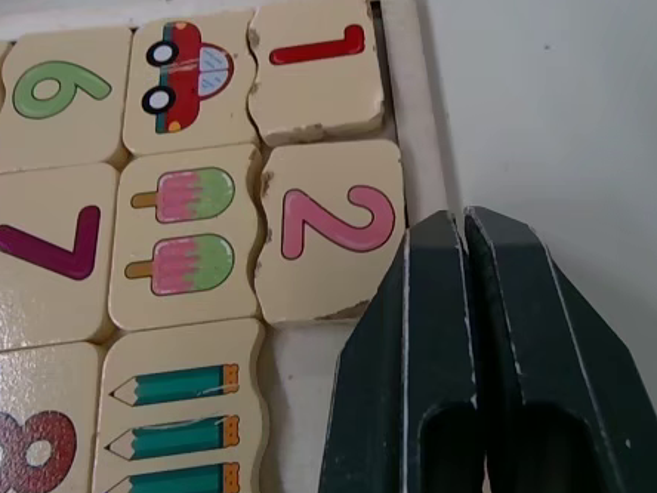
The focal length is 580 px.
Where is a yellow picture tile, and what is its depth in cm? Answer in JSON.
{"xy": [182, 416], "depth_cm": 9.4}
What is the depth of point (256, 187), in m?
0.114
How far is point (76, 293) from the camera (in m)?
0.103
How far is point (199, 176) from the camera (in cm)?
11.2
